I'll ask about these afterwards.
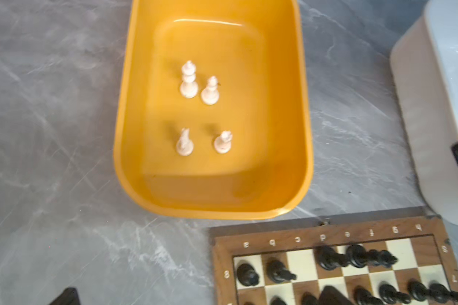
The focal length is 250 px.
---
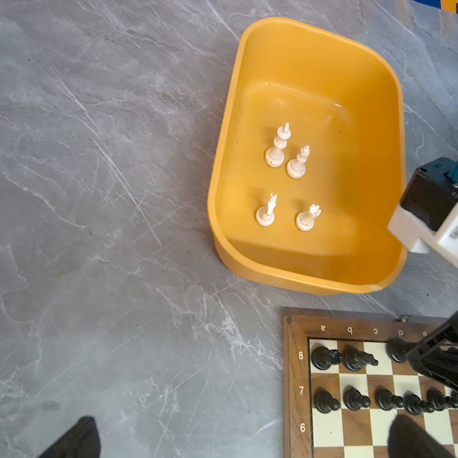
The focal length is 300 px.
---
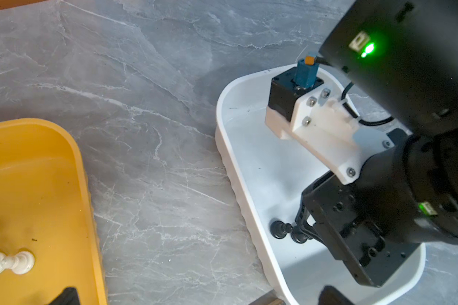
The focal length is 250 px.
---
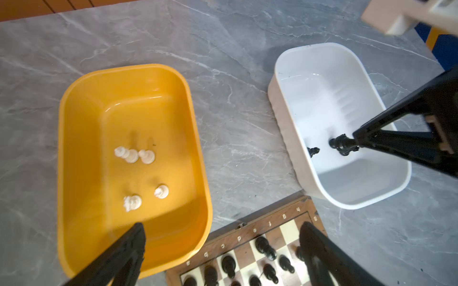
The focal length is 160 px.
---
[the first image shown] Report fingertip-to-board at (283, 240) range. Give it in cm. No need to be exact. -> 17
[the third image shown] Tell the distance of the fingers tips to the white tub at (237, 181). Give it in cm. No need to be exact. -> 17
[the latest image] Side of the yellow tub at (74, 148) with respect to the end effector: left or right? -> left
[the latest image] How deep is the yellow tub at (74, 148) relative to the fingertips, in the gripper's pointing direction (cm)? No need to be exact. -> 12
